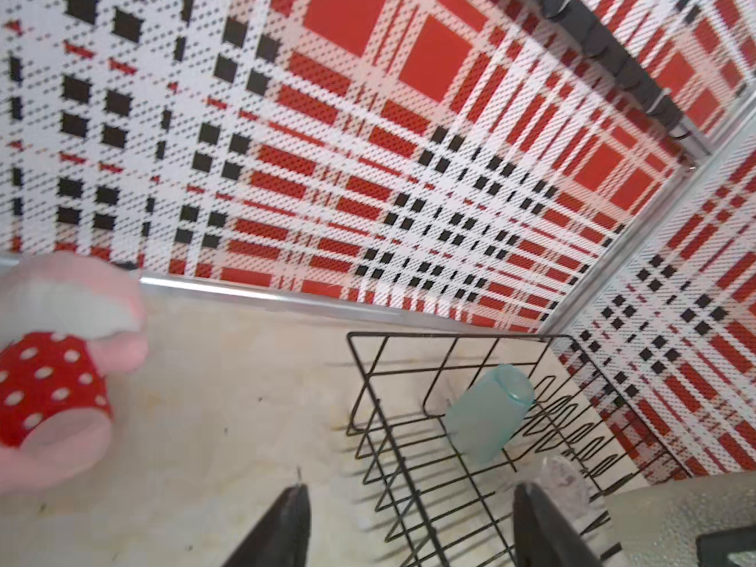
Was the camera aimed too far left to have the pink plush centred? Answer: No
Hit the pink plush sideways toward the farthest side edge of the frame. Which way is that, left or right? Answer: Right
